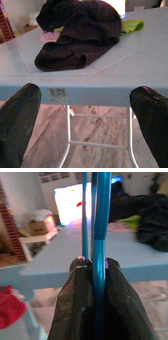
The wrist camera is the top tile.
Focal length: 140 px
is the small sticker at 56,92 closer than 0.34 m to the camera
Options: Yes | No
Yes
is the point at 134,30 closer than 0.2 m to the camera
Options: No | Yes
No
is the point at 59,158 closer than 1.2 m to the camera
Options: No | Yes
Yes
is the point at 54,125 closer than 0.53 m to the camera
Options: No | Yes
No
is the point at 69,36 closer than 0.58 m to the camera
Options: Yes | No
Yes
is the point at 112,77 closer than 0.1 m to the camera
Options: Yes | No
No
